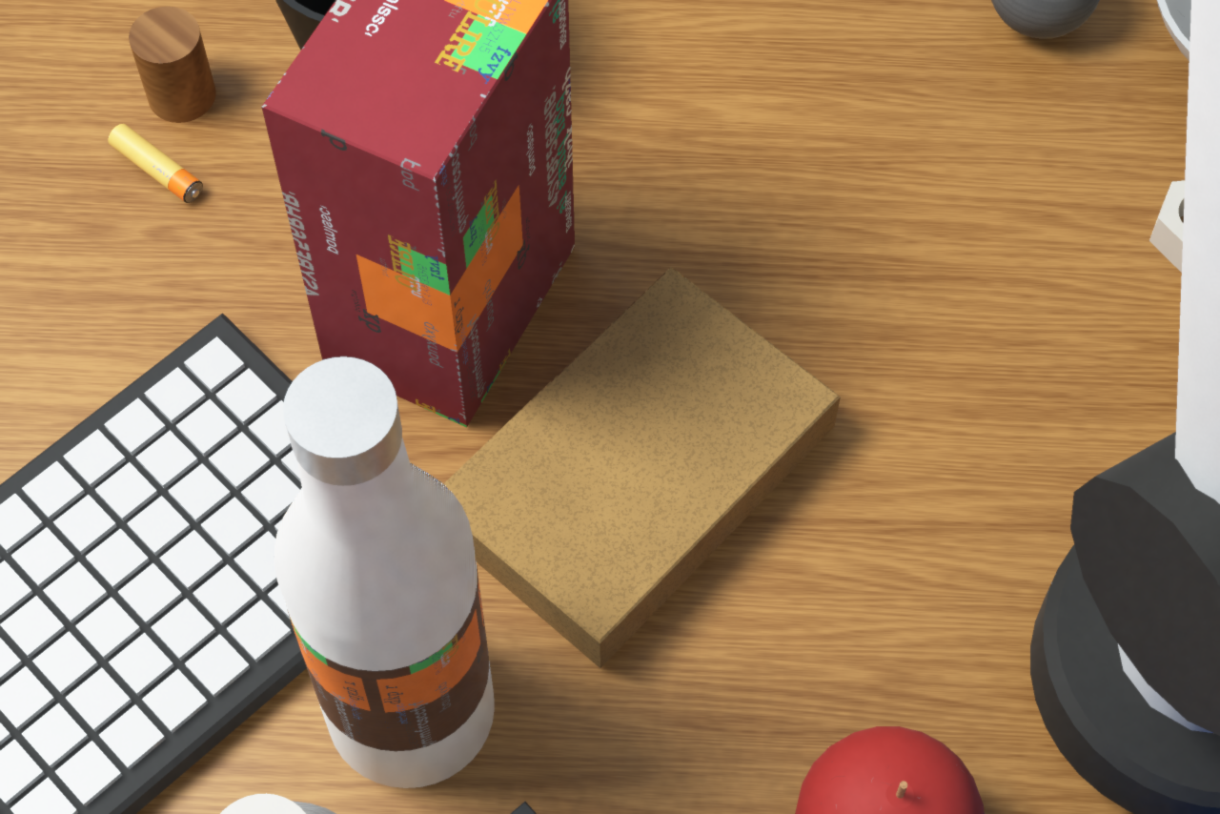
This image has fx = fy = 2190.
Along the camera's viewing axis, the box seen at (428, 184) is 27.1 in out.
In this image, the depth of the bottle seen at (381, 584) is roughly 24.8 in.
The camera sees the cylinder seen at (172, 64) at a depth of 34.1 in.
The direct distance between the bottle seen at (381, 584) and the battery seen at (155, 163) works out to 12.3 in.
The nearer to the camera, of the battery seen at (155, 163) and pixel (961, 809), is pixel (961, 809).
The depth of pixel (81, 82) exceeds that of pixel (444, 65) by 8.1 in.
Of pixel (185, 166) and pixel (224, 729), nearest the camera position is pixel (224, 729).
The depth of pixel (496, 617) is 31.4 in.
